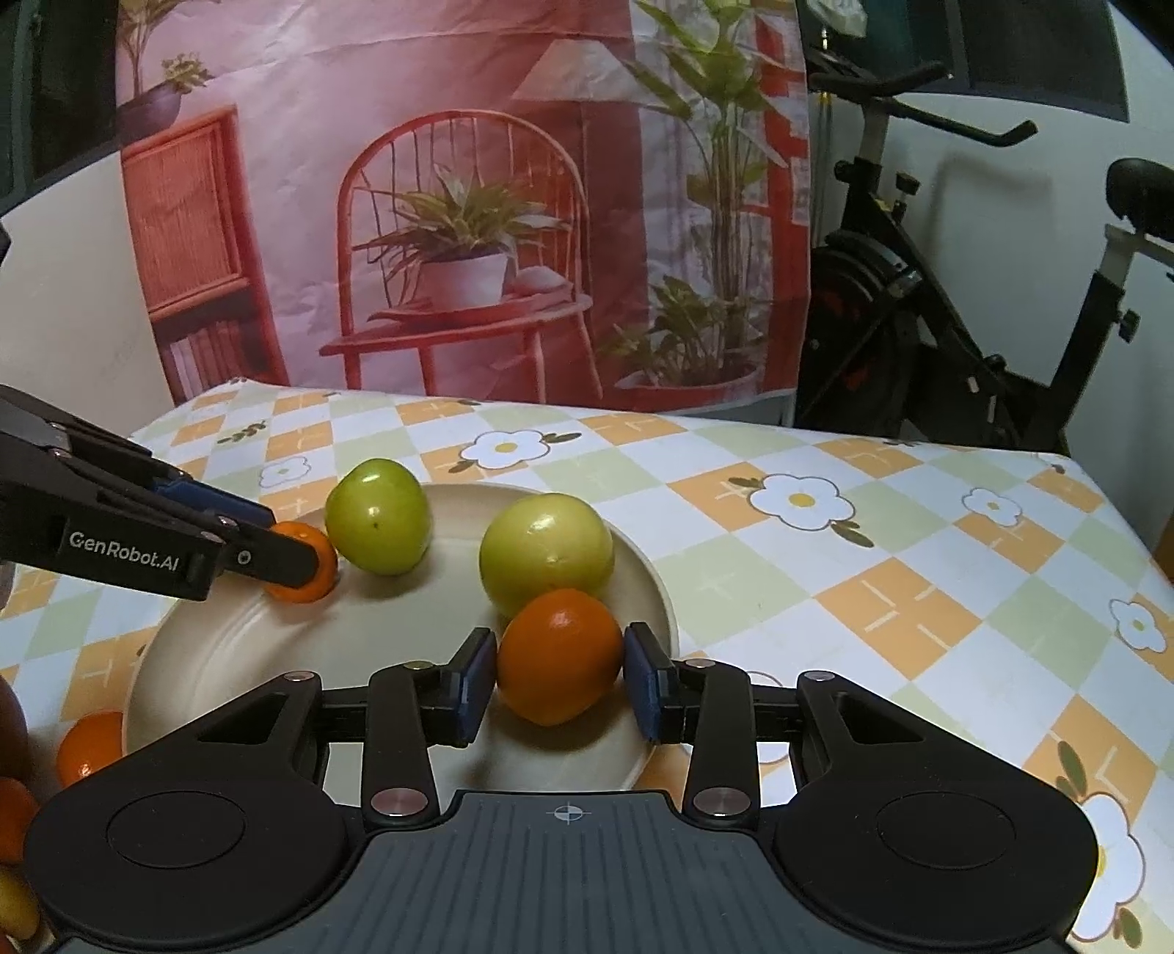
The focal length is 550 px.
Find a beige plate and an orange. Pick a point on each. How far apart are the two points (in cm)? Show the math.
Beige plate: at (230, 643), depth ≈ 19.5 cm
Orange: at (560, 654), depth ≈ 13.3 cm
Offset across the image ≈ 14.0 cm
Depth offset = 19.5 − 13.3 = 6.2 cm
Straight-line distance = √(offset across the image² + depth offset²) = √(14.0² + 6.2²) = 15.3 cm
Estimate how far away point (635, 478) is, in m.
0.30
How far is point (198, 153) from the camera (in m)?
0.55
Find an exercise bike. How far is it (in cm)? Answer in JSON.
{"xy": [870, 376], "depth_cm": 102.6}
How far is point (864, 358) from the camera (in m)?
1.02
